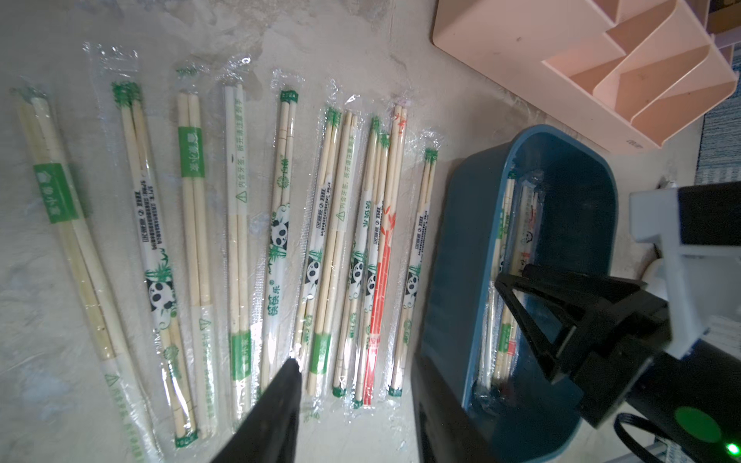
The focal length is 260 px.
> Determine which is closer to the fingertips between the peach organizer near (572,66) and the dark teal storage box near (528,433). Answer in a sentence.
In the comparison of the peach organizer near (572,66) and the dark teal storage box near (528,433), the gripper's nearest is the dark teal storage box.
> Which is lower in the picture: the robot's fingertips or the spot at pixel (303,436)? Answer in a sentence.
In the picture, the spot at pixel (303,436) appears lower than the robot's fingertips.
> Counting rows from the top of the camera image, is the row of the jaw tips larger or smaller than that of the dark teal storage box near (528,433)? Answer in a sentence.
The row number is smaller for the jaw tips.
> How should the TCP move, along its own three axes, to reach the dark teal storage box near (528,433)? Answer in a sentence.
The gripper should go 15.2 cm right, 17.3 cm down and 6.6 cm forward.
